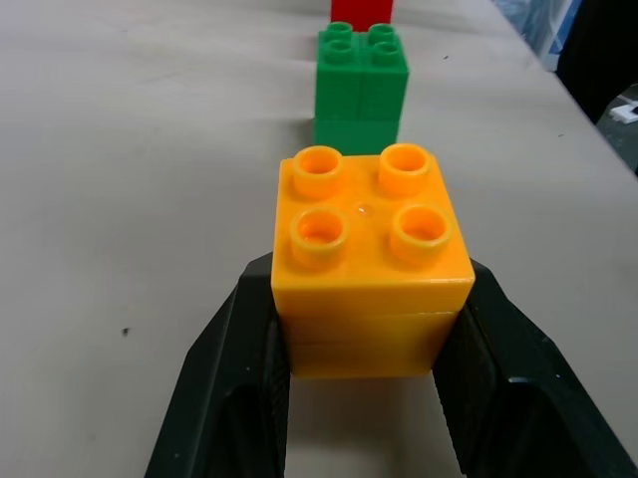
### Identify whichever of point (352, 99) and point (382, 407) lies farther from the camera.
point (352, 99)

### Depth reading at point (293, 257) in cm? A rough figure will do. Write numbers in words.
seven centimetres

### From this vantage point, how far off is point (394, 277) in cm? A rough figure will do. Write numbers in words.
six centimetres

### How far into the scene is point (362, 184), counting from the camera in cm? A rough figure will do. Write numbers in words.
eight centimetres

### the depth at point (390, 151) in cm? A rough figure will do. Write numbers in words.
eight centimetres

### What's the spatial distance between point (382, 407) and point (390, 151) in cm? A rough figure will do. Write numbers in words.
five centimetres

